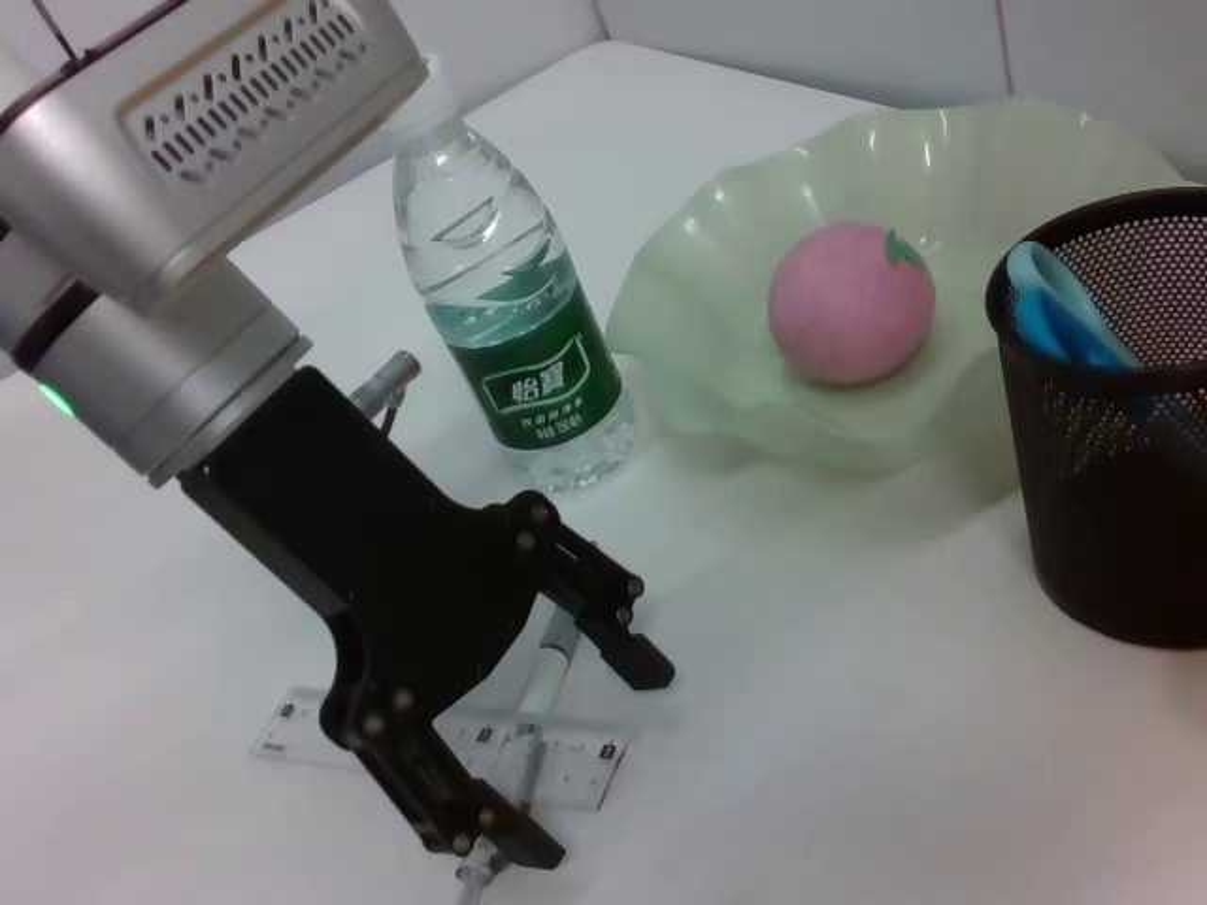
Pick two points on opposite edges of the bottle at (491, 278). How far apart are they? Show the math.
Real size ~ 5.6 cm
Opposite edges: (429, 310), (562, 244)
Size in pixels = sqrt((562 - 429)**2 + (310 - 244)**2) = 148 px
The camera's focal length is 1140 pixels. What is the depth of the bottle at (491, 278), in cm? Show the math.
Depth = focal length * real size / size in pixels = 1140 * 5.6 / 148 = 43.1 cm
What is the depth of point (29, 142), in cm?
22.4
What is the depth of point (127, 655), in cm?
49.4
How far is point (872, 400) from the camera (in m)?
0.45
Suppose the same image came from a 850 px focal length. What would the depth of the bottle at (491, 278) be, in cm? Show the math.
Depth = focal length * real size / size in pixels = 850 * 5.6 / 148 = 32.2 cm
